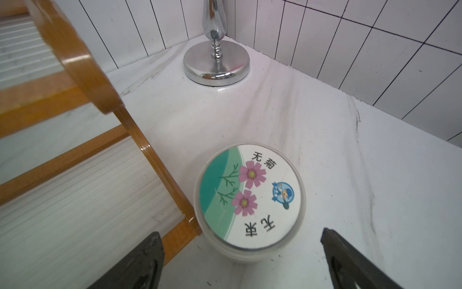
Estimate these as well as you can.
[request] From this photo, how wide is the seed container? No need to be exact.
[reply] about 8 centimetres
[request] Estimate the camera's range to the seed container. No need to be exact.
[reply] about 11 centimetres
